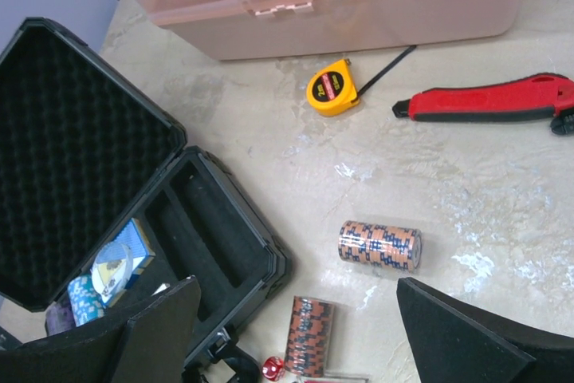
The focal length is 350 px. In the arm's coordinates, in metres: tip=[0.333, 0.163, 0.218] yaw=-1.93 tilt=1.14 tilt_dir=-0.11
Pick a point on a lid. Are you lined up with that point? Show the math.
Lid: pixel (68, 140)
Where the gripper would land if it went straight down: (403, 301)
Gap right in the picture ≈ -0.361 m
Gap up in the picture ≈ 0.194 m
Picture right, in the arm's axes = (cos(yaw), sin(yaw)) = (cos(-1.93), sin(-1.93)) = (-0.352, -0.936)
Picture up, in the arm's axes = (-sin(yaw), cos(yaw)) = (0.936, -0.352)
Move = gap right * picture right + gap up * picture up = -0.361 * (-0.352, -0.936) + 0.194 * (0.936, -0.352) = (0.309, 0.270) m
Target = tip + move = (0.333, 0.163) + (0.309, 0.270) = (0.642, 0.433) m
Length of the move = sqrt(0.309^2 + 0.270^2) = 0.410 m
Lined up (within 0.02 m)? 0.410 >= 0.02, so no
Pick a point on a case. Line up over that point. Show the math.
Case: pixel (77, 163)
Where the gripper would land if it went straight down: (403, 301)
Gap right in the picture ≈ -0.366 m
Gap up in the picture ≈ 0.172 m
Picture right, in the arm's axes = (cos(yaw), sin(yaw)) = (cos(-1.93), sin(-1.93)) = (-0.352, -0.936)
Picture up, in the arm's axes = (-sin(yaw), cos(yaw)) = (0.936, -0.352)
Move = gap right * picture right + gap up * picture up = -0.366 * (-0.352, -0.936) + 0.172 * (0.936, -0.352) = (0.290, 0.282) m
Target = tip + move = (0.333, 0.163) + (0.290, 0.282) = (0.623, 0.445) m
Length of the move = sqrt(0.290^2 + 0.282^2) = 0.405 m
Lined up to begin with (within 0.02 m)? 0.405 >= 0.02, so no
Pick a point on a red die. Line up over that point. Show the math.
Red die: pixel (273, 367)
Where the gripper would land if it went straight down: (403, 301)
Gap right in the picture ≈ -0.133 m
Gap up in the picture ≈ -0.062 m
Picture right, in the arm's axes = (cos(yaw), sin(yaw)) = (cos(-1.93), sin(-1.93)) = (-0.352, -0.936)
Picture up, in the arm's axes = (-sin(yaw), cos(yaw)) = (0.936, -0.352)
Move = gap right * picture right + gap up * picture up = -0.133 * (-0.352, -0.936) + (-0.062) * (0.936, -0.352) = (-0.011, 0.146) m
Target = tip + move = (0.333, 0.163) + (-0.011, 0.146) = (0.322, 0.309) m
Length of the move = sqrt((-0.011)^2 + 0.146^2) = 0.146 m
Lined up to begin with (within 0.02 m)? 0.146 >= 0.02, so no
